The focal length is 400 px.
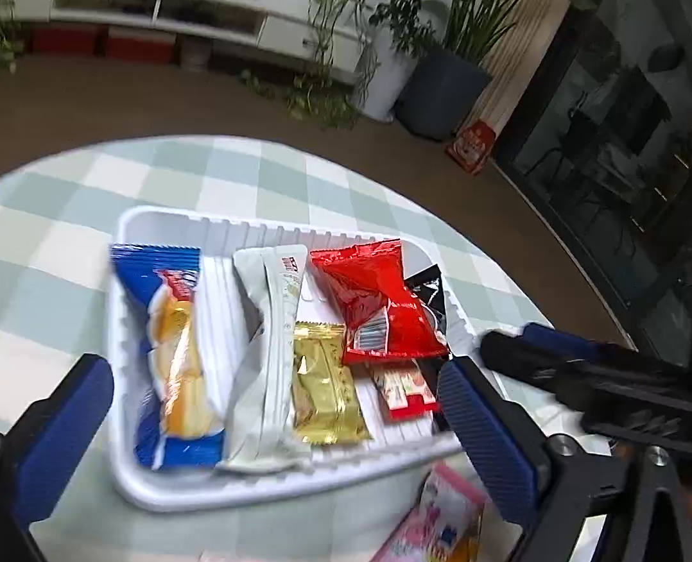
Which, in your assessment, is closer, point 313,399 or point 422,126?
point 313,399

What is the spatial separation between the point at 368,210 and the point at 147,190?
230 mm

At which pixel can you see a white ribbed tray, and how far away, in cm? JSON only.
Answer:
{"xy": [133, 484], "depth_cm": 13.6}

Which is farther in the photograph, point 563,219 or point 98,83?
point 563,219

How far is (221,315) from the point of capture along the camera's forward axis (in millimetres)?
250

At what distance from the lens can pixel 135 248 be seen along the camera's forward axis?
0.21 meters

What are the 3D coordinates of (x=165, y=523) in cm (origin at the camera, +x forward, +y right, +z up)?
(15.3, -8.1, -12.2)

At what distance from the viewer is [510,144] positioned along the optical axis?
102.45 inches

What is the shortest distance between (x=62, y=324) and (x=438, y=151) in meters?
2.25

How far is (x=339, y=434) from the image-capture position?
213 millimetres

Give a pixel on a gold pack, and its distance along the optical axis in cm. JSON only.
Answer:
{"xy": [326, 388], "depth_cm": 22.8}

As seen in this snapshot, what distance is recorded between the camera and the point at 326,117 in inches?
69.26

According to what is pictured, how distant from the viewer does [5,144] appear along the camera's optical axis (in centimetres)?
80.9

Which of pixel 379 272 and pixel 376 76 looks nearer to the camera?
pixel 379 272

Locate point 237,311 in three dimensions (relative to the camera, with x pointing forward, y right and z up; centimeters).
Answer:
(25.7, -7.1, -2.1)

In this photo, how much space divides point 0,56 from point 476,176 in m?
2.53

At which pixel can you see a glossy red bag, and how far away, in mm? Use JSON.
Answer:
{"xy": [374, 305], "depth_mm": 266}

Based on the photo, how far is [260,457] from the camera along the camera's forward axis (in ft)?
0.56

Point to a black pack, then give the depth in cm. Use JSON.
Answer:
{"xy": [429, 289], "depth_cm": 32.1}

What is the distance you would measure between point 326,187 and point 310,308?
17.9cm

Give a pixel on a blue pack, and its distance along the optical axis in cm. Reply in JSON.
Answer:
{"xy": [172, 356], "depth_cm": 17.9}

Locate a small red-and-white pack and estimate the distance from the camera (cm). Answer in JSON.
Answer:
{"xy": [406, 391], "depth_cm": 26.3}

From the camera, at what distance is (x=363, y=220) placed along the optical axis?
0.41 meters
